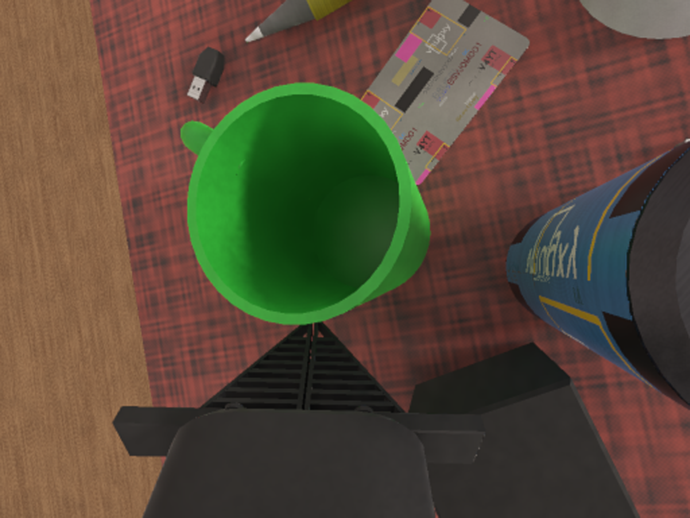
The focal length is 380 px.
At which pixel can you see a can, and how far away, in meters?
(617, 271), 0.061 meters

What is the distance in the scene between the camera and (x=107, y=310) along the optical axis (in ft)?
3.74

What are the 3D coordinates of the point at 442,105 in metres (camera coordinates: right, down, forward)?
(0.049, -0.077, 0.190)

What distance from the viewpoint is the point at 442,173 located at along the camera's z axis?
7.51 inches

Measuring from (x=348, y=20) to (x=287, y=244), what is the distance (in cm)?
13.0

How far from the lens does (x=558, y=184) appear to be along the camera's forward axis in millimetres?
177

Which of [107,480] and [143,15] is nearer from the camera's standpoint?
[143,15]

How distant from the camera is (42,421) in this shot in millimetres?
1205

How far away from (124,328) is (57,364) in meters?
0.29

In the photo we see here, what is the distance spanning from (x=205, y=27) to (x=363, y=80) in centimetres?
10.7

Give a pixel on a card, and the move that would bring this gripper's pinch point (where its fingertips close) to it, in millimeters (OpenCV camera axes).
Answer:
(442, 78), offset (62, -117, 43)

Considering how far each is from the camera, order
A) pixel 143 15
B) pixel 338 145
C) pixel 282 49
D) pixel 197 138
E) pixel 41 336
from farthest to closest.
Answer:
pixel 41 336 > pixel 143 15 > pixel 282 49 > pixel 338 145 > pixel 197 138

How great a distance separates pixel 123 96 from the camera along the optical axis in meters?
0.24

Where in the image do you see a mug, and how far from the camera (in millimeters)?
(303,205), 185 millimeters

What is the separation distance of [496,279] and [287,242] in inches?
4.03

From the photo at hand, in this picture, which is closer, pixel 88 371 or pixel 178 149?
pixel 178 149

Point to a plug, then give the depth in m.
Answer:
(206, 73), 0.215 m

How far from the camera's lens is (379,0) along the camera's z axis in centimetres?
20.0

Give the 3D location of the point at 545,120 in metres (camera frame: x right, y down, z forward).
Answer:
(0.095, -0.065, 0.179)

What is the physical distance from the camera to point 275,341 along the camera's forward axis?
0.703 feet

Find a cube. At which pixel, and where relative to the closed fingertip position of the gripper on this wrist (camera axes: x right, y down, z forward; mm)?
(523, 444), offset (71, 35, -22)

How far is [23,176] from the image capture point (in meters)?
1.24
